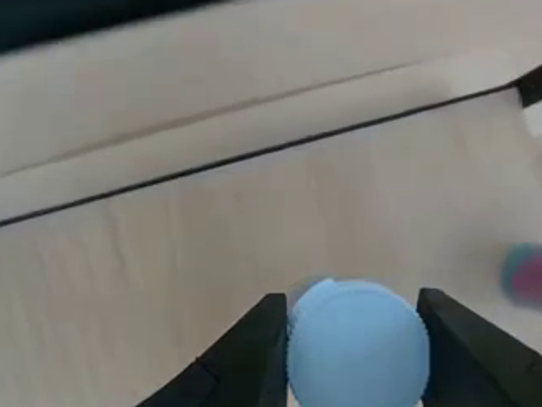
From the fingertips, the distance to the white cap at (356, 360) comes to 1.6 centimetres.
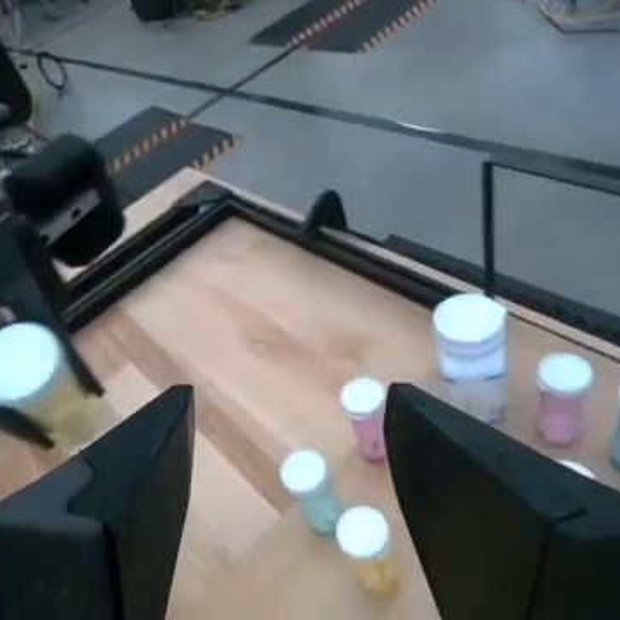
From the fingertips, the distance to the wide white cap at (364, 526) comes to 20.6 centimetres.
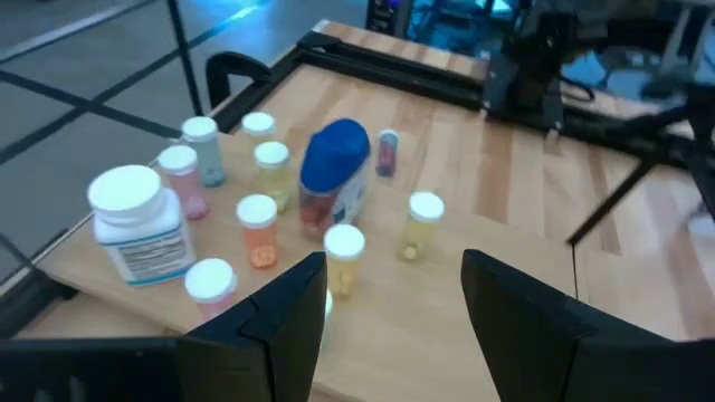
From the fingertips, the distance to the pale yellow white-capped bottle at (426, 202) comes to 16.7 centimetres.
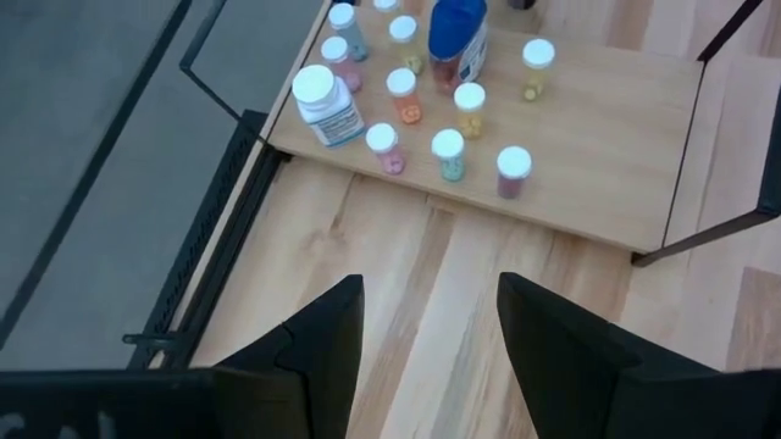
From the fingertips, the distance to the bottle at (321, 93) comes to 28.1 centimetres.
